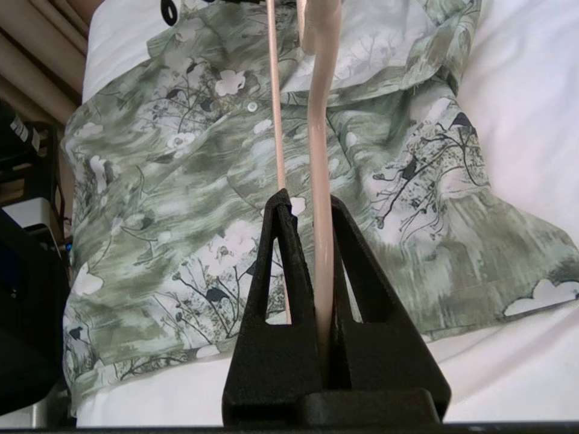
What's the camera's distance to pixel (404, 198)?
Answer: 291 mm.
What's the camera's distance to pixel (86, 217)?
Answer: 455 mm.
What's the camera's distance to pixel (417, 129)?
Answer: 306 mm.
